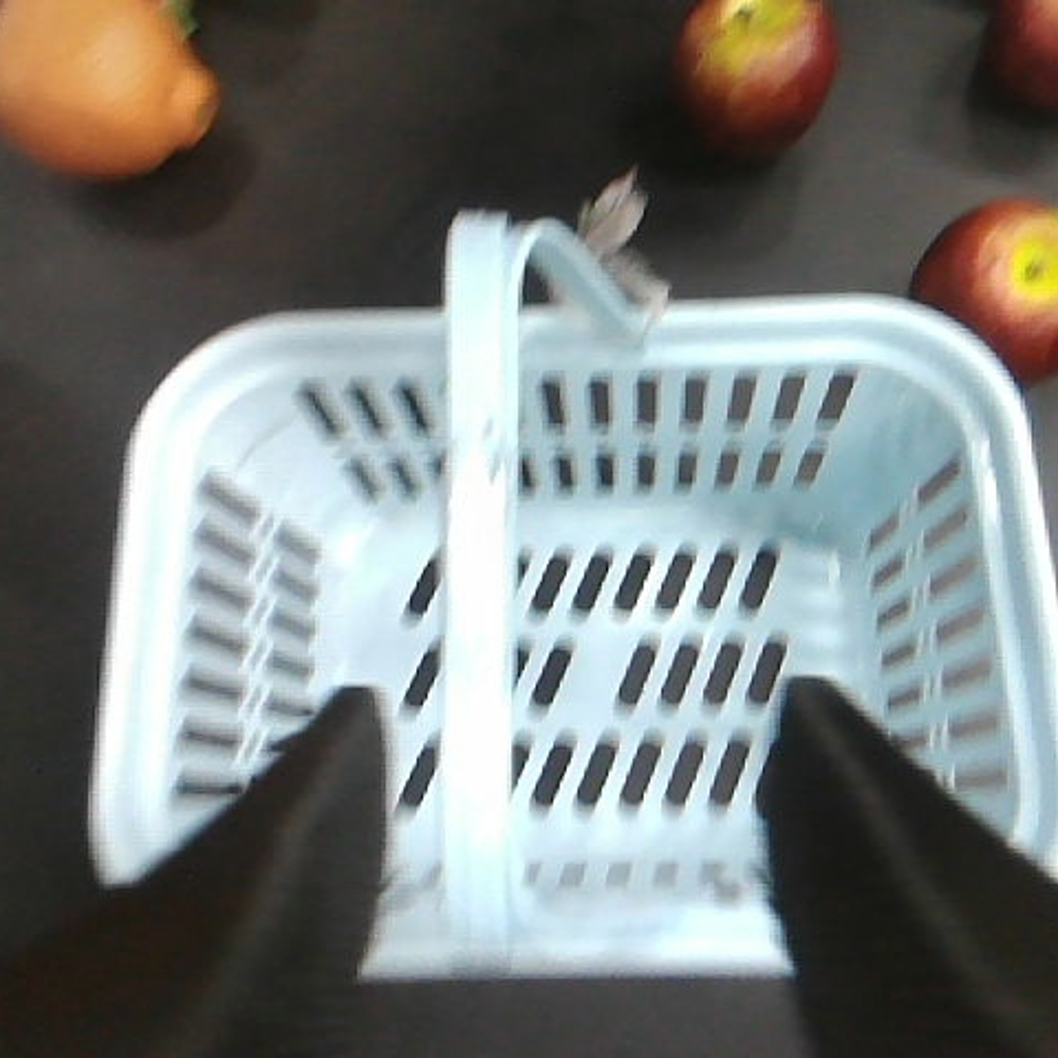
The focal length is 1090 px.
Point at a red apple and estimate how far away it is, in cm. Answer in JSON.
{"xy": [1056, 54], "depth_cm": 49.8}
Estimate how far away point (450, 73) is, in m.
0.573
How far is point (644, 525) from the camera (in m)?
0.476
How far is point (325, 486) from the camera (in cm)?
43.5
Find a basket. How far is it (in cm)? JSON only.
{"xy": [748, 494], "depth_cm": 47.0}
